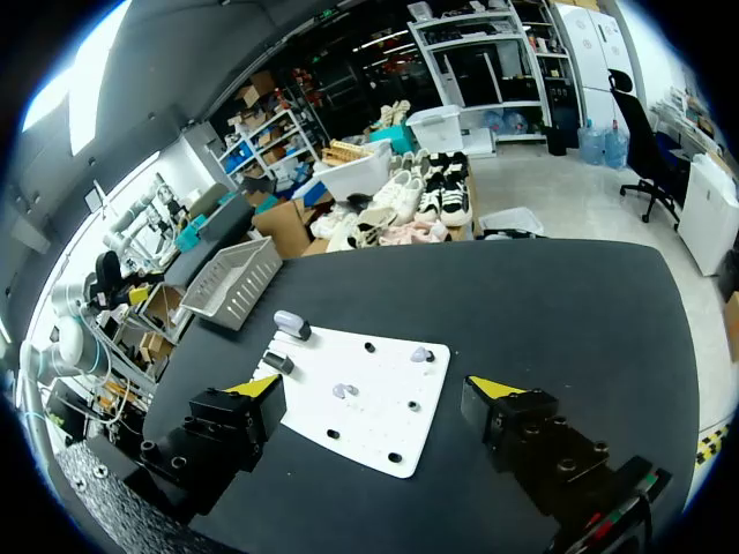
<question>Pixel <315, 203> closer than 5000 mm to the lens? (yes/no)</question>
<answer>Yes.</answer>
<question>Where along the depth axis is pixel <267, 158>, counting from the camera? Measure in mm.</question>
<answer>3359 mm.</answer>
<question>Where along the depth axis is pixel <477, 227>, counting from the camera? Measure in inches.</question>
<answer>50.0 in.</answer>
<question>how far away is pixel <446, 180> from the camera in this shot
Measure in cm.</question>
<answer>87.1 cm.</answer>
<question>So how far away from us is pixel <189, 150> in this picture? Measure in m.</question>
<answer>3.136 m.</answer>
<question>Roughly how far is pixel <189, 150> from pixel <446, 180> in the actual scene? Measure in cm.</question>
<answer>504.5 cm.</answer>
